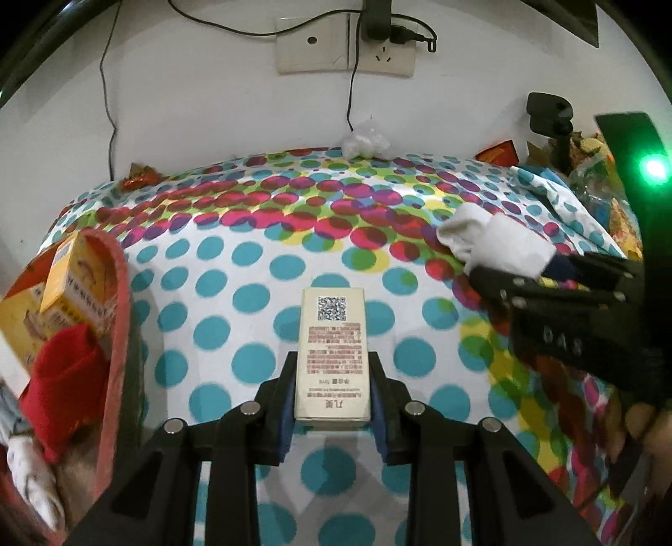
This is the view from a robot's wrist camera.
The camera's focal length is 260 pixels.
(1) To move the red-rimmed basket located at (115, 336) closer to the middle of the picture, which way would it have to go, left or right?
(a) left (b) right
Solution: b
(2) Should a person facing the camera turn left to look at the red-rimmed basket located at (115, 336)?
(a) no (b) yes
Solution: a
